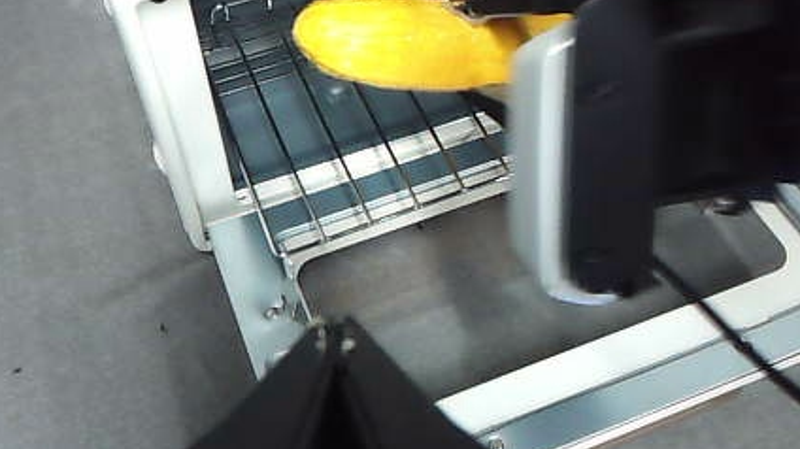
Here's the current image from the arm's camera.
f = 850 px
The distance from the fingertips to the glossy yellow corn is 21.8 cm.
